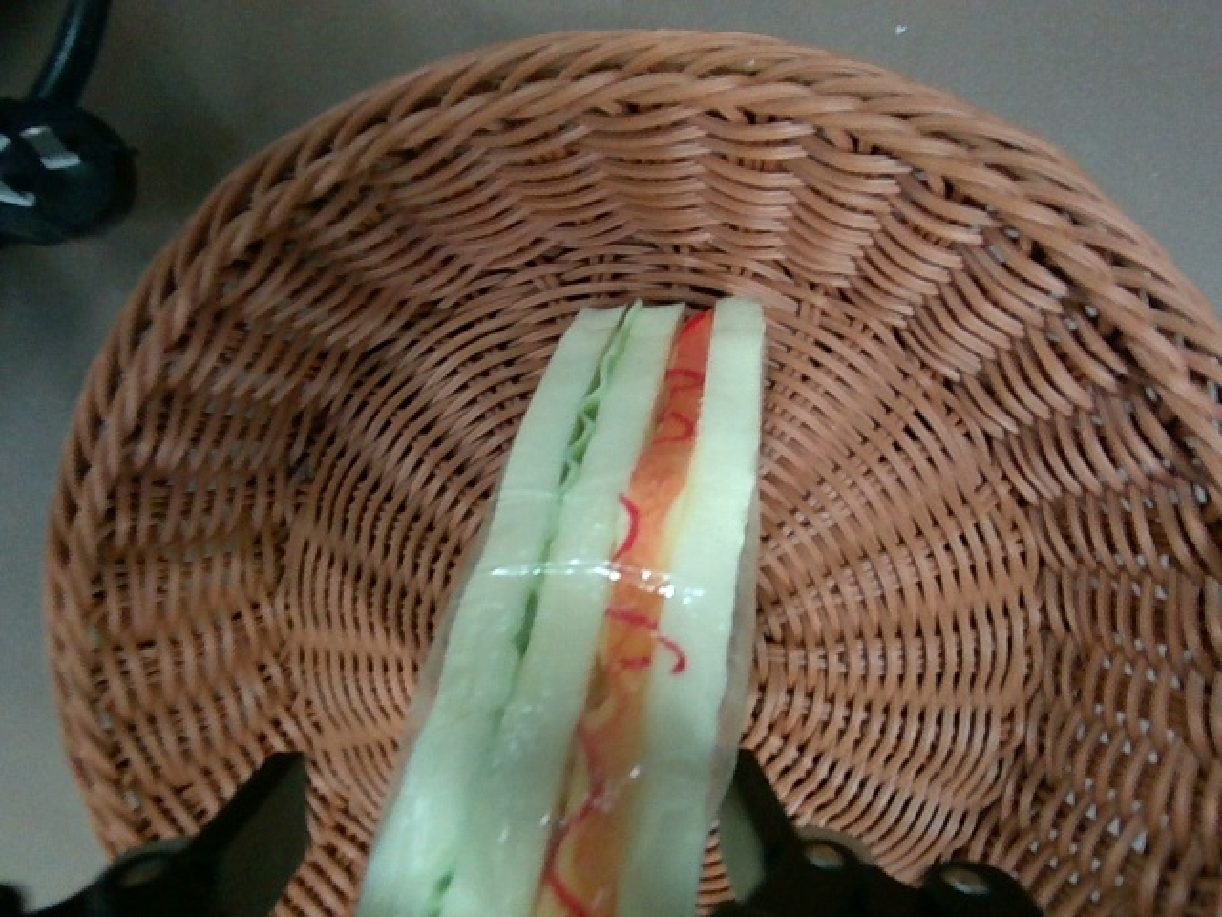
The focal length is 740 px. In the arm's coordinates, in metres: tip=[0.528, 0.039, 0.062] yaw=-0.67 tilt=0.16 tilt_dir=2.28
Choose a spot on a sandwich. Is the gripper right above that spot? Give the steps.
Sandwich: pixel (592, 652)
Where the gripper would land: (561, 705)
Offset right in the image ≈ 0.014 m
Offset up in the image ≈ 0.025 m
Image right, in the arm's axes = (cos(yaw), sin(yaw)) = (cos(-0.67), sin(-0.67)) = (0.784, -0.621)
Image up, in the arm's axes = (-sin(yaw), cos(yaw)) = (0.621, 0.784)
Move = offset right × image right + offset up × image up = 0.014 × (0.784, -0.621) + 0.025 × (0.621, 0.784) = (0.027, 0.011) m
Goal = tip + move = (0.528, 0.039) + (0.027, 0.011) = (0.555, 0.050) m
Length of the move = √(0.027² + 0.011²) = 0.029 m
Lined up (within 0.02 m)? 0.029 ≥ 0.02, so no
